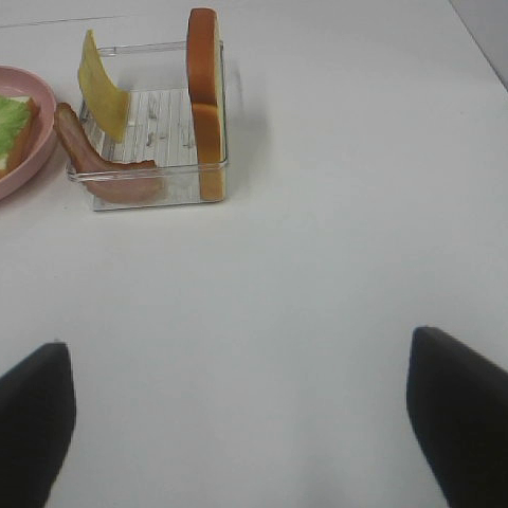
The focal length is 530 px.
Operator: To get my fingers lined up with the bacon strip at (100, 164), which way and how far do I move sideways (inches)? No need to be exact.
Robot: 4 in to the left
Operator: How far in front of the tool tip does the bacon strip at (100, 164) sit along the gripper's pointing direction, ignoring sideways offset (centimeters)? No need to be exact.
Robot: 32 cm
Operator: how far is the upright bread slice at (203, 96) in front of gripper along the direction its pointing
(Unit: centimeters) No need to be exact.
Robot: 30 cm
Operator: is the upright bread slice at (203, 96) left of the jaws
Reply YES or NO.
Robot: YES
